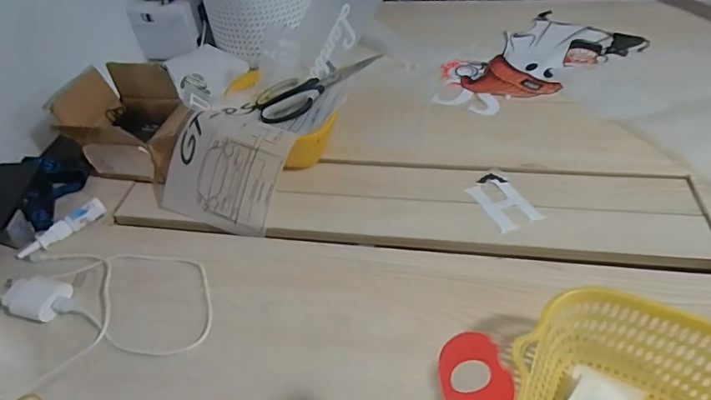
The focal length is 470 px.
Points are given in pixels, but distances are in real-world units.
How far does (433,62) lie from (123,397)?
68.1cm

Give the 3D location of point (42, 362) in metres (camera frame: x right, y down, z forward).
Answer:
(-0.294, 0.152, 0.445)

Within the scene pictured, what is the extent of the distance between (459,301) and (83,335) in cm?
36.8

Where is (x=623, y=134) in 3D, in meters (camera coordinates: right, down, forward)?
(0.347, -0.085, 0.613)

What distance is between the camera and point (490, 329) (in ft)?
1.428

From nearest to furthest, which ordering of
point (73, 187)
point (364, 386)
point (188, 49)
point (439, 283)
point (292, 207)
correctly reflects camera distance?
point (364, 386)
point (439, 283)
point (292, 207)
point (73, 187)
point (188, 49)

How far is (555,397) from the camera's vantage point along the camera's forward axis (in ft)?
1.258

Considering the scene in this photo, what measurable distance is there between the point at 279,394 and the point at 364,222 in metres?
0.214

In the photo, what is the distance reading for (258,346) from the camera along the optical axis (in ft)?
1.447

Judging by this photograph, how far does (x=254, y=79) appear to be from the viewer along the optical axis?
720mm

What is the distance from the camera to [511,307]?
45.0 centimetres

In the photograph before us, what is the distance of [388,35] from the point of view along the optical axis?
876 millimetres

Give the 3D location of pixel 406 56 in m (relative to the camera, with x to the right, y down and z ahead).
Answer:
(0.091, -0.257, 0.846)

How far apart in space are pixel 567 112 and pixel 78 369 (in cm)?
66.3

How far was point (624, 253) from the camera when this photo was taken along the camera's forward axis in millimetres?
497

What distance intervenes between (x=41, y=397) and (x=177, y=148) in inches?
11.48

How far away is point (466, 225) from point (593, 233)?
0.444 feet

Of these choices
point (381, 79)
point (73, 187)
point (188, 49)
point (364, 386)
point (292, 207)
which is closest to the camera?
point (364, 386)

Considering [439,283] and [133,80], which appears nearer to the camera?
[439,283]

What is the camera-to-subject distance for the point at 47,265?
21.03 inches

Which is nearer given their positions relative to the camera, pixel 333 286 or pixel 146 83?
pixel 333 286

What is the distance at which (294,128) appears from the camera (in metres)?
0.631

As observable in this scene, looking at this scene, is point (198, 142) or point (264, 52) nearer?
point (198, 142)
